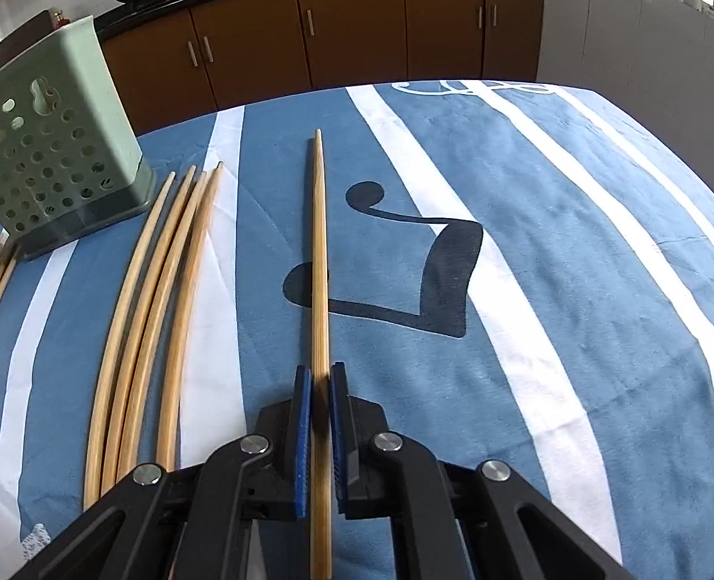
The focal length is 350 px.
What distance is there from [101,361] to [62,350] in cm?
3.4

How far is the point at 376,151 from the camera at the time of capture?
225 mm

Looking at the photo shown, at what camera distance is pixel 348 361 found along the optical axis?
13.2 centimetres

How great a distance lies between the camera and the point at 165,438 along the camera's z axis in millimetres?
108

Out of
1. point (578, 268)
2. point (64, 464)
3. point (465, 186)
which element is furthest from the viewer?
point (465, 186)

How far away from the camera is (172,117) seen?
1066 millimetres

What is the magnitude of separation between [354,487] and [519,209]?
0.175m

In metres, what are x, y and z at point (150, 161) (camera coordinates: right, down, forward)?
(-0.171, -0.110, 0.242)

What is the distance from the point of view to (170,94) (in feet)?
3.247

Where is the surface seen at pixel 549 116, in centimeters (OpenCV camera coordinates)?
(19.2, -16.7, 27.3)

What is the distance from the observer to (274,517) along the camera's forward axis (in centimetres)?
6.5

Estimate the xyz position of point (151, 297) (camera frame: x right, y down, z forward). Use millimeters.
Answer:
(-101, 4, 152)

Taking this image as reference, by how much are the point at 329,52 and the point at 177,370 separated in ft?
4.312

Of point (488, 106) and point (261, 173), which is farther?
point (488, 106)

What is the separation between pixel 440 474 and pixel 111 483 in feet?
0.395

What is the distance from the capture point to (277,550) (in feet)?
0.292

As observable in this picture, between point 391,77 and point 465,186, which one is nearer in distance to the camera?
point 465,186

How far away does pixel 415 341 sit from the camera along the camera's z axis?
0.448 ft

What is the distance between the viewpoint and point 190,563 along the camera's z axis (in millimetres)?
40

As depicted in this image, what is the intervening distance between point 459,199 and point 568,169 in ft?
0.363

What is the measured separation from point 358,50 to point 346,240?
1.279 meters

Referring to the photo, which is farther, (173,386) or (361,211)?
(361,211)

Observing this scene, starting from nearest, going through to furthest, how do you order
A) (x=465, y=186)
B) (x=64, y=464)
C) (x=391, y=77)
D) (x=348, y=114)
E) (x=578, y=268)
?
(x=64, y=464), (x=578, y=268), (x=465, y=186), (x=348, y=114), (x=391, y=77)
